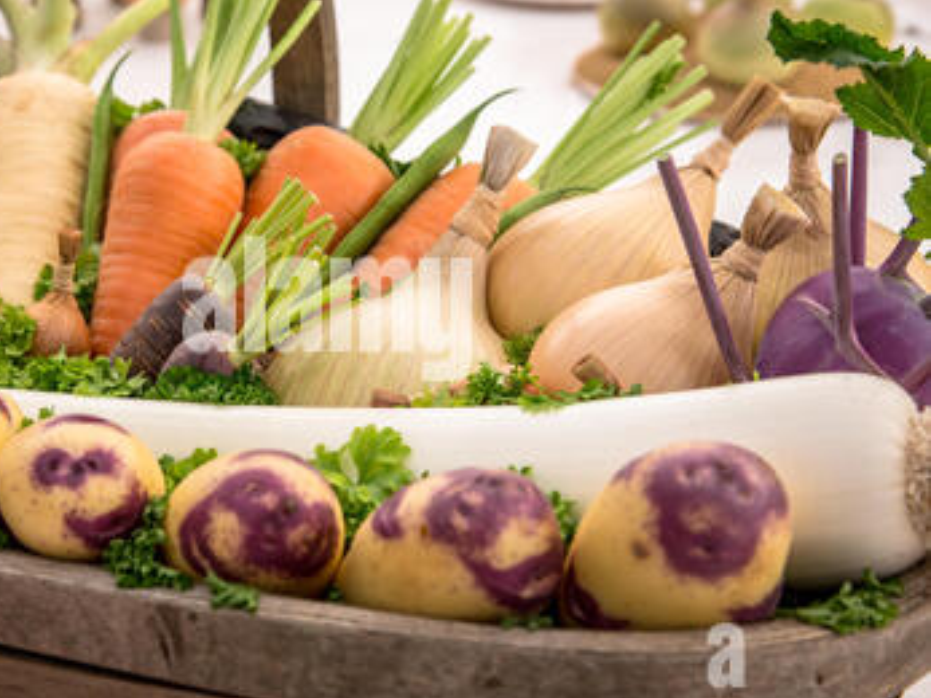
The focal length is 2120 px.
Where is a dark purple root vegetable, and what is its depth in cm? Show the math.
Position in the image: (173, 323)
Edges: (114, 358), (218, 296)
Apparent size = sqrt((218 - 114)^2 + (358 - 296)^2) = 121 px
True size: about 4.8 cm
Distance = focal length * true size / apparent size = 2120 * 4.8 / 121 = 84.1 cm
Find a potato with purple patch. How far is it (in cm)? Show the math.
Position in the image: (680, 543)
Edges: (562, 594), (787, 497)
Apparent size = sqrt((787 - 562)^2 + (594 - 497)^2) = 245 px
True size: about 7.7 cm
Distance = focal length * true size / apparent size = 2120 * 7.7 / 245 = 66.6 cm
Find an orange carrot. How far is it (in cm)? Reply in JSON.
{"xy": [189, 162], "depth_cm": 94.4}
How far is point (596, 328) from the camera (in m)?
0.80
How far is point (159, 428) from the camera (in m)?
0.80
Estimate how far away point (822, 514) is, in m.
0.69
